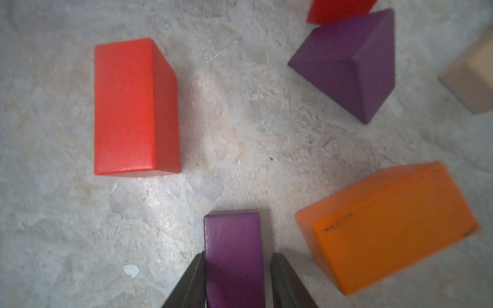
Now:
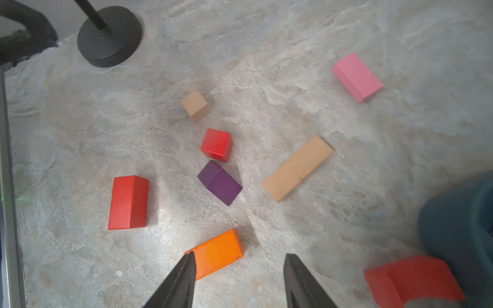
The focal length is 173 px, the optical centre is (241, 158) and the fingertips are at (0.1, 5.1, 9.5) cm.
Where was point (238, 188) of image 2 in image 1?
[392, 83]
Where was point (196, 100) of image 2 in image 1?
out of view
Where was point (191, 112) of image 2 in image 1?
out of view
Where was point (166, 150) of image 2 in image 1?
[208, 12]
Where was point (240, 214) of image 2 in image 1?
[393, 142]
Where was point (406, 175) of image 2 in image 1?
out of view
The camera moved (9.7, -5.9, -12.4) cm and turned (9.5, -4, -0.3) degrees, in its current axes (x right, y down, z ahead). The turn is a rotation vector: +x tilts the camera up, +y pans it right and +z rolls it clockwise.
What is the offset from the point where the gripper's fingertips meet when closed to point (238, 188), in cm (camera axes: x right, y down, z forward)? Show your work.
Same point in image 1: (392, 83)
Lens distortion: small
Corrected for the turn = (392, 83) rotated by (-9.5, 4, 0.3) degrees = (405, 112)
Parallax in x = 405 - 238 = 167 px
Pixels from centre = 405 - 241 = 164 px
Depth = (focal length * move right - pixels from centre * move ahead) / parallax = (173 * 9.7 - 164 * (-12.4)) / 167 = (1678.1 - (-2033.6)) / 167 = 3711.7 / 167 = 22.2 cm
Right of the camera ≈ -0.3 cm
Down from the camera ≈ 3.6 cm
Offset = (right, down, depth) - fingertips = (-0.3, 3.6, 22.2) - (0.1, 5.1, 9.5) = (-0.4, -1.5, 12.7) cm
Between the fingers? no
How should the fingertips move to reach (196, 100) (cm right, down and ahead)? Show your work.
Same point in image 1: out of view, so can't triangulate
Depth by eye ≈ 24.2 cm
Right of the camera ≈ -6.3 cm
Down from the camera ≈ -7.5 cm
Offset = (right, down, depth) - fingertips = (-6.3, -7.5, 24.2) - (0.1, 5.1, 9.5) = (-6.4, -12.6, 14.7) cm
Between the fingers? no
